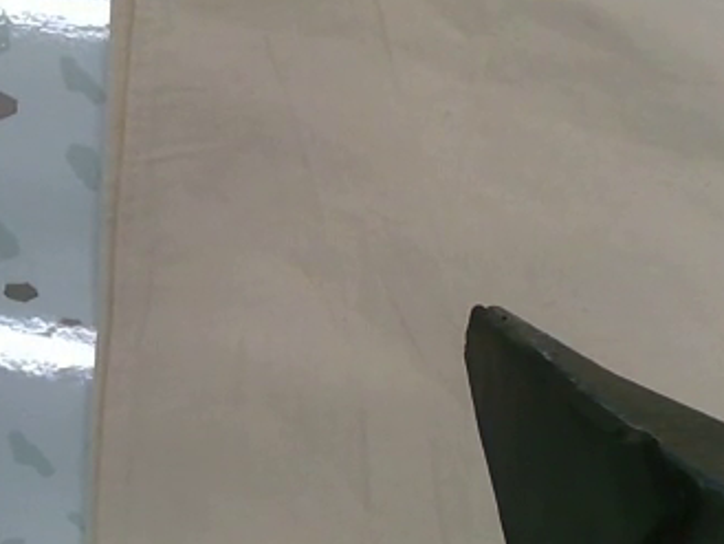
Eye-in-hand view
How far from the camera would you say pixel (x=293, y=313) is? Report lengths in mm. 273
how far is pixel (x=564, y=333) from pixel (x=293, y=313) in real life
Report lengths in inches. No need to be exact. 3
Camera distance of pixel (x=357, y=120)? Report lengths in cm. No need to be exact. 27
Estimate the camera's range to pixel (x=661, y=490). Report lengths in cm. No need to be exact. 9
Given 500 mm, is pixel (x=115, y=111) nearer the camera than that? Yes
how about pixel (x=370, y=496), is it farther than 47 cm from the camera No
